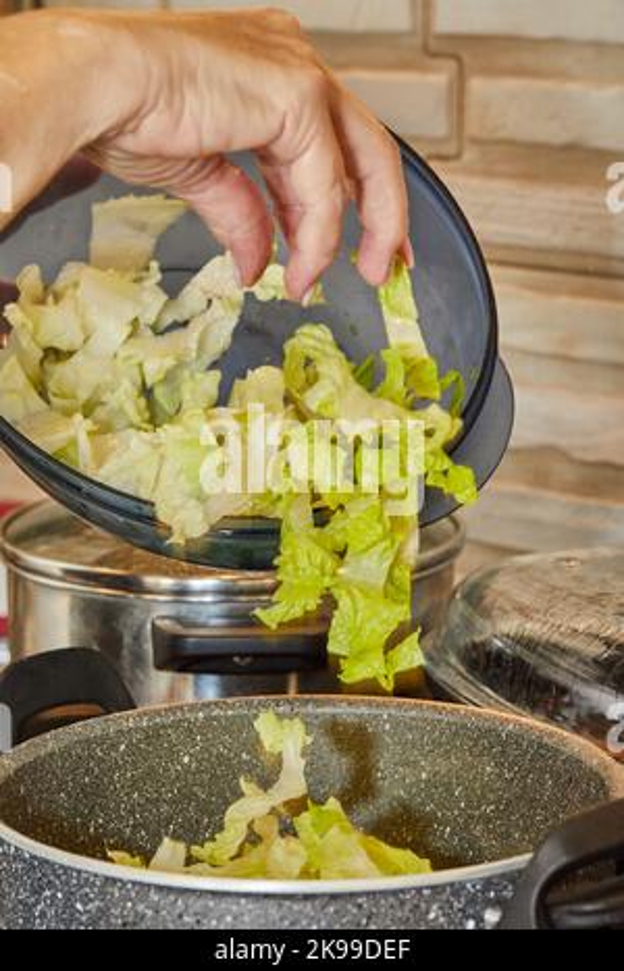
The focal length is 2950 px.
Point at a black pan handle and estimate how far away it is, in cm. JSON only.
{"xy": [238, 647], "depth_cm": 162.0}
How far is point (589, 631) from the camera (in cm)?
158.3
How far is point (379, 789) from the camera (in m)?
1.376
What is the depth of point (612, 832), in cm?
113.5
